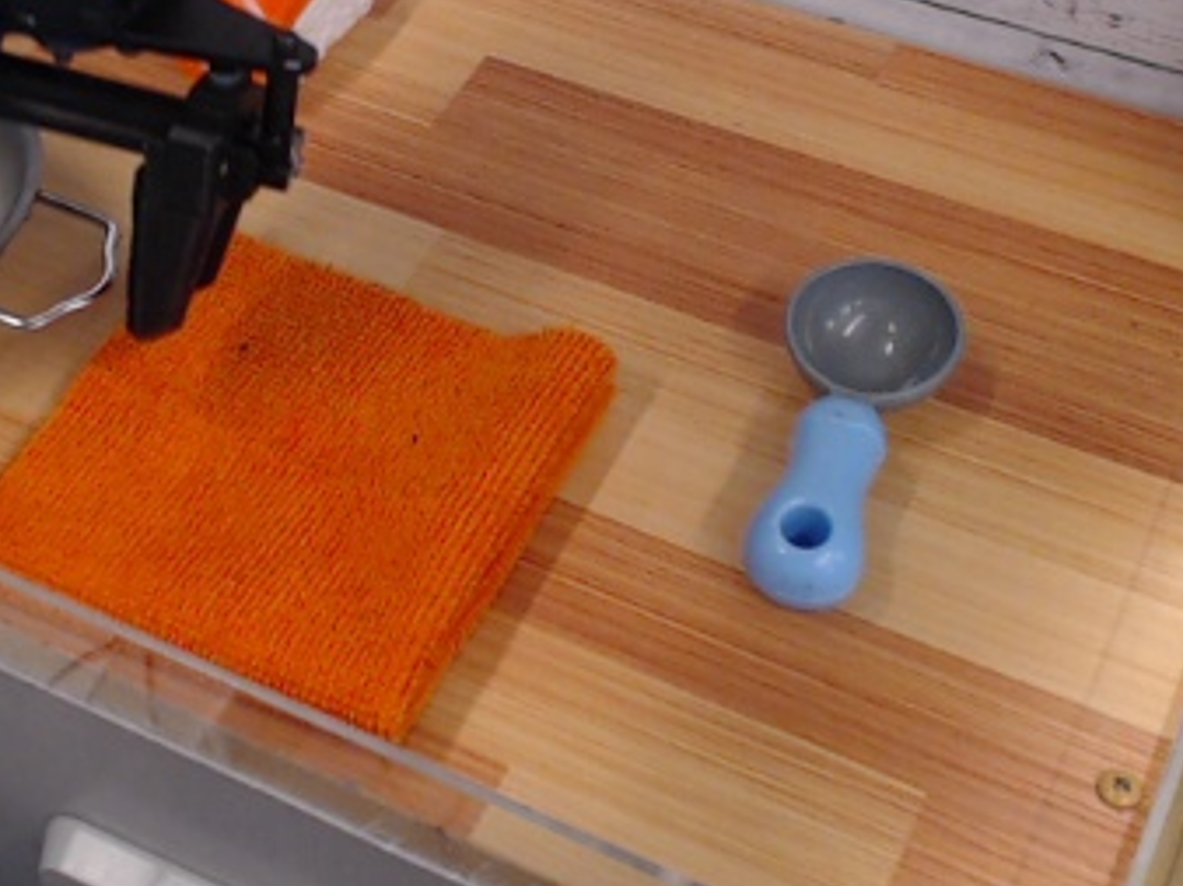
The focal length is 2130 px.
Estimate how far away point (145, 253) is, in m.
0.416
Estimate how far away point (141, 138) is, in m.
0.414
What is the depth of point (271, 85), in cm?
40.3
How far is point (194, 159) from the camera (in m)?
0.402
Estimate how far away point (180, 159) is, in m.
0.403
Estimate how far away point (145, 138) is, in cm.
40.7
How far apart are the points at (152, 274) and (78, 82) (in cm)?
4.0
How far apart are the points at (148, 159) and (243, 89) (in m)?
0.023
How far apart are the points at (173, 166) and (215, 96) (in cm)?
1.6
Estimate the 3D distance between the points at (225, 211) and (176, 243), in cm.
2.4
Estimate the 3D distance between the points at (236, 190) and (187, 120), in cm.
3.3
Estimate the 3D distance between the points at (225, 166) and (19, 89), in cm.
4.4
